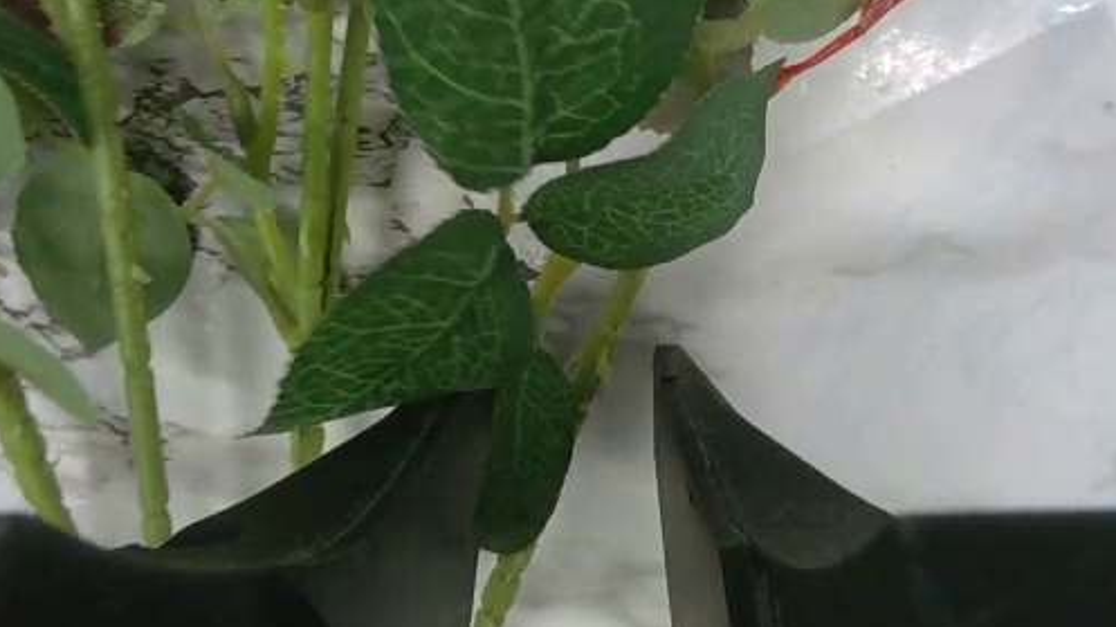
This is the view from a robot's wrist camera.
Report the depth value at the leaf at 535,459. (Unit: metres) 0.125 m.
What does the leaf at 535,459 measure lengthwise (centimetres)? 3.0 cm.
